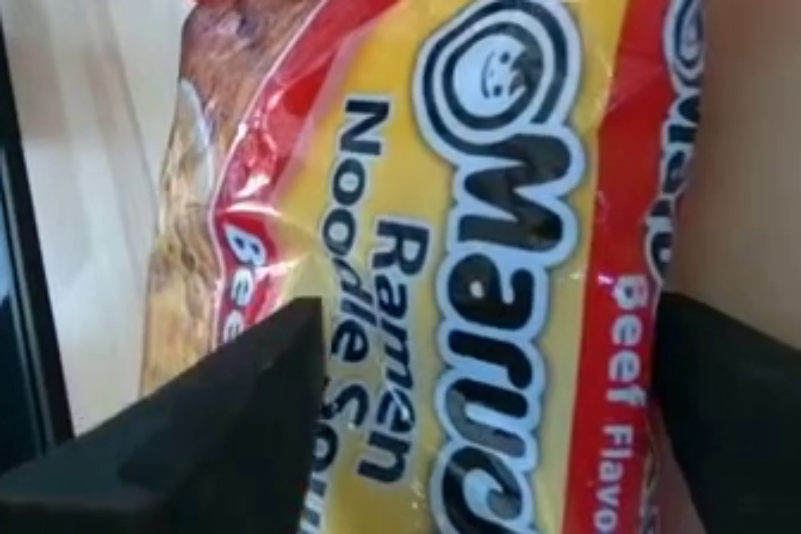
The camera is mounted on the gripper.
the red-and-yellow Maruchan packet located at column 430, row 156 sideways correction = 1cm left
